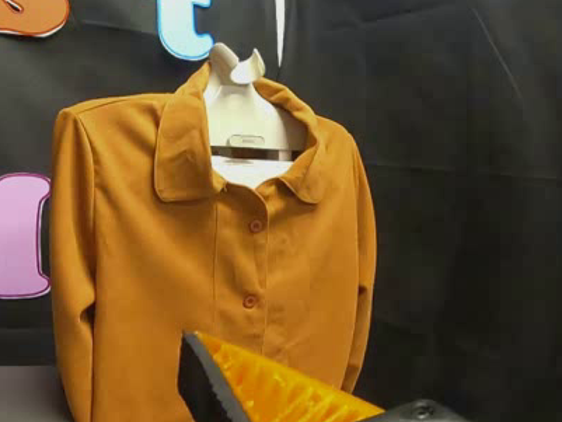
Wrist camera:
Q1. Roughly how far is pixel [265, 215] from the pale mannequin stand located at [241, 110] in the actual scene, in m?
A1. Around 0.147 m

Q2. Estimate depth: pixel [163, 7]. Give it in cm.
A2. Around 102.6 cm

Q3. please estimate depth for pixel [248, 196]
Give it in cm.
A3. Around 51.1 cm

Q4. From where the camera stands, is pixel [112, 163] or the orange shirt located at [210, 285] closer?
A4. Pixel [112, 163]

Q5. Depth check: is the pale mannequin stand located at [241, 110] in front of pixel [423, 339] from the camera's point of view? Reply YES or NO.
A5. YES

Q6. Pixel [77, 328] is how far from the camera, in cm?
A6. Around 41.2 cm

